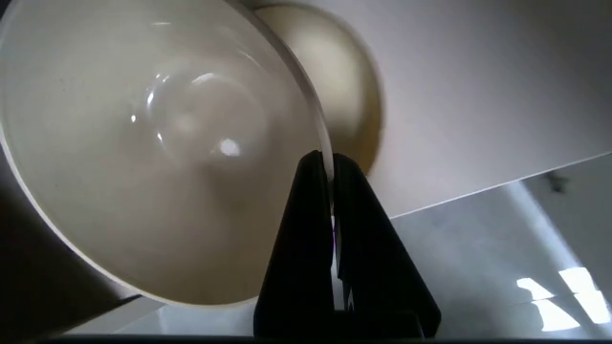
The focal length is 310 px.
Q1. At what distance from the camera does the bowl at <163, 124> appear? Use cm.
A1. 19.2

Q2. At what distance from the camera does the point at <275, 125> appear? Use cm.
A2. 17.7

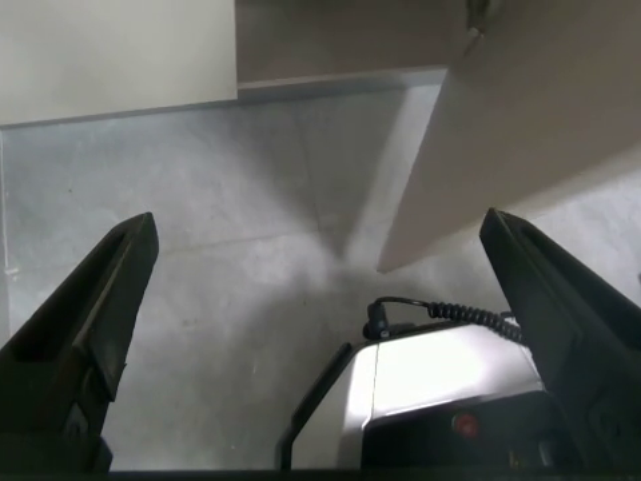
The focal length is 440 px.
Q3. At what distance from the camera does the floor at <212, 279> appear? Use cm.
A3. 77.2

Q4. At what distance from the camera does the point at <414, 146> appear? Use cm.
A4. 89.1

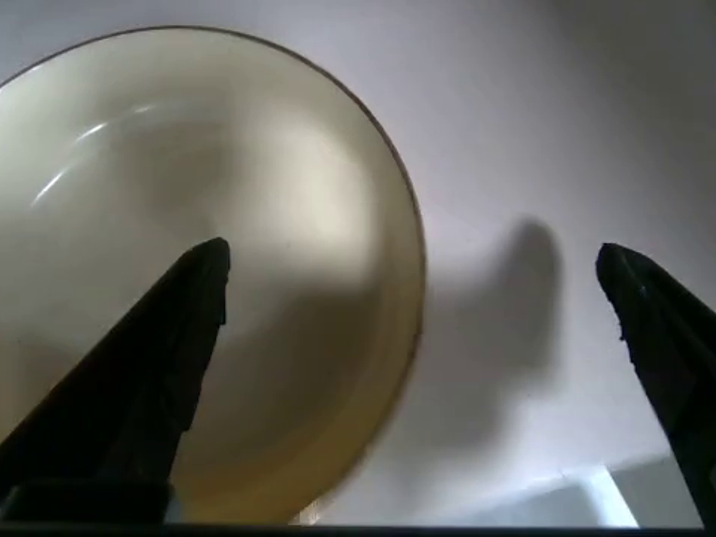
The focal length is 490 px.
Q5. At what distance from the camera does the small cream shallow dish at <160, 254> appear? Use cm.
A5. 17.7

Q6. At what distance from the camera does the point at <76, 254> appear? Use cm.
A6. 17.3

